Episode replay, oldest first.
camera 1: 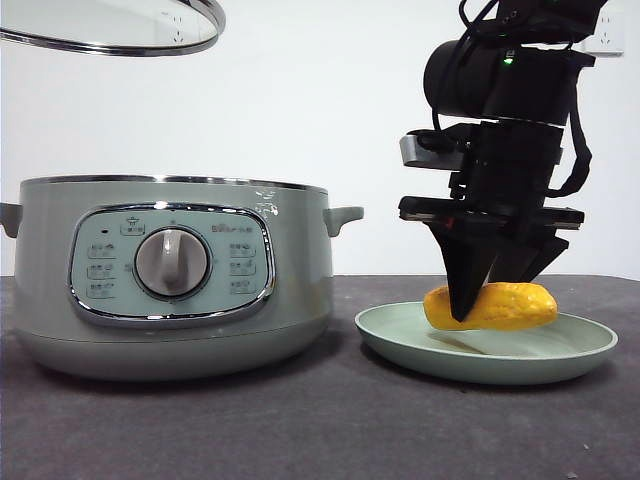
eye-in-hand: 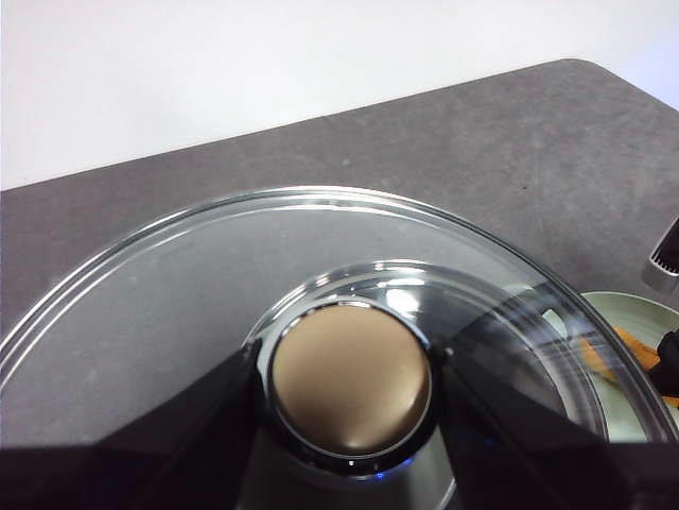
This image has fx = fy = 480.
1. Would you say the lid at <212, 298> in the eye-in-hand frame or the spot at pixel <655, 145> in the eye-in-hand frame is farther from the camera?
The spot at pixel <655, 145> in the eye-in-hand frame
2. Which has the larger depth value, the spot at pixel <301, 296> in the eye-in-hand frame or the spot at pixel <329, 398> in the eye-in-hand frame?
The spot at pixel <301, 296> in the eye-in-hand frame
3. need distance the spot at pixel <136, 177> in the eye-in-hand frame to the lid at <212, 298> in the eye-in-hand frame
58.4 centimeters
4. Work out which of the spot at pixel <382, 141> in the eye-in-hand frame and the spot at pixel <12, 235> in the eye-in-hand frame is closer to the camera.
The spot at pixel <12, 235> in the eye-in-hand frame
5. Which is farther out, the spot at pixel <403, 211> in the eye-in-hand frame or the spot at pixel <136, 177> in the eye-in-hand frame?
The spot at pixel <136, 177> in the eye-in-hand frame
